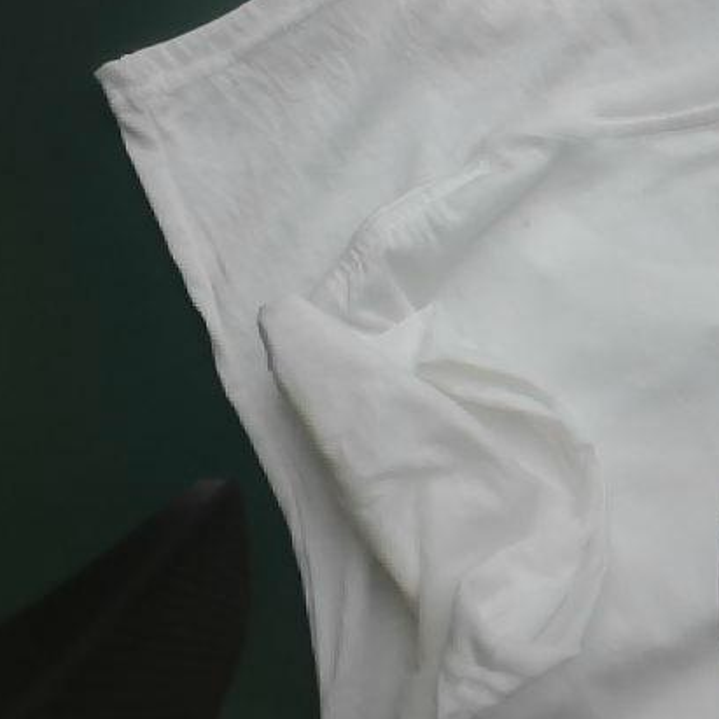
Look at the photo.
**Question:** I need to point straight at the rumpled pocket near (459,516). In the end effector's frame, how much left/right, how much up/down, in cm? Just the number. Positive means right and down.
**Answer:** -0.8, 8.2

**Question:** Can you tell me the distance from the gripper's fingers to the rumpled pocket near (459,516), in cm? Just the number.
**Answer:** 15.3

